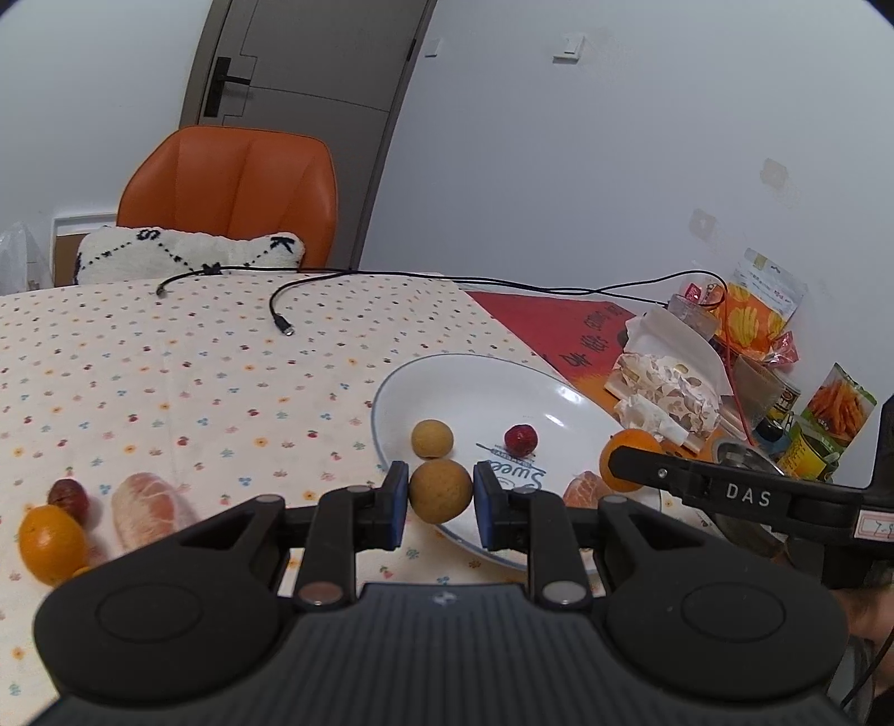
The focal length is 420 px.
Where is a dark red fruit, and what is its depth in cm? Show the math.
Pixel: (519, 439)
Endpoints: (505, 448), (536, 433)
Size in pixels = √((536 − 505)² + (448 − 433)²) = 34 px
Real size ≈ 2.4 cm
Distance = focal length × real size ÷ size in pixels = 420 × 2.4 ÷ 34 = 29.6 cm
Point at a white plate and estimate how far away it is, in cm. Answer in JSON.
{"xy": [479, 394], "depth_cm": 33.2}
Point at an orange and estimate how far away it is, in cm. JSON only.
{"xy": [641, 437], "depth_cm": 22.3}
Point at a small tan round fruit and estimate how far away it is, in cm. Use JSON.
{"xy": [439, 485], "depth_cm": 14.2}
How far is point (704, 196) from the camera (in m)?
0.678
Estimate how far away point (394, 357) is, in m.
0.381
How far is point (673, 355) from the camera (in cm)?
41.0
